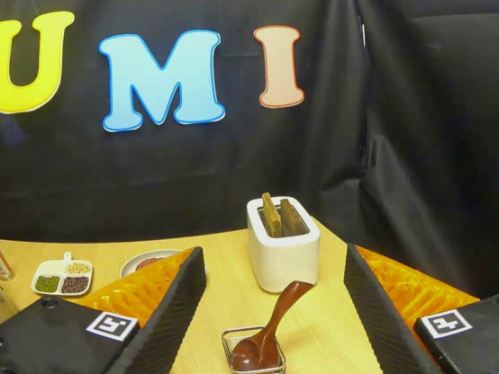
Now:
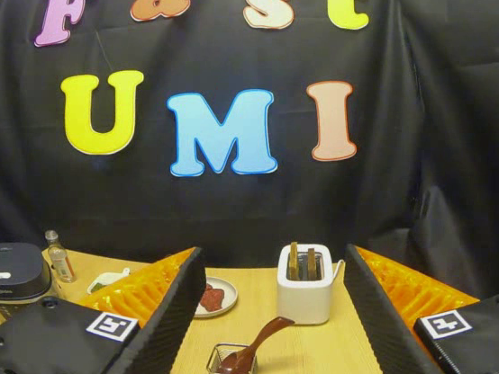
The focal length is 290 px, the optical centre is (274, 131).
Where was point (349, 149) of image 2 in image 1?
[298, 95]
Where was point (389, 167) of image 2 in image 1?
[336, 117]
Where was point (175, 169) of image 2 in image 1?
[108, 123]
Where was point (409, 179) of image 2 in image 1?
[356, 129]
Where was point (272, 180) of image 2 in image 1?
[219, 129]
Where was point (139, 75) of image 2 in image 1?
[68, 17]
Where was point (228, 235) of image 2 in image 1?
[174, 199]
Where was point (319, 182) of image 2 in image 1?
[267, 131]
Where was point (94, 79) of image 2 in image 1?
[16, 24]
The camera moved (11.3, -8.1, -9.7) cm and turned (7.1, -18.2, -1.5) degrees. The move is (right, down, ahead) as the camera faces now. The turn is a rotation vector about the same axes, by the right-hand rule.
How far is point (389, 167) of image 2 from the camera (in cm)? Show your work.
In image 1: (336, 117)
Lens distortion: too large to triangulate
Estimated depth ~ 103.1 cm
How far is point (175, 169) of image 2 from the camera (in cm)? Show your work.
In image 1: (108, 123)
Lens distortion: too large to triangulate
Estimated depth ~ 92.3 cm
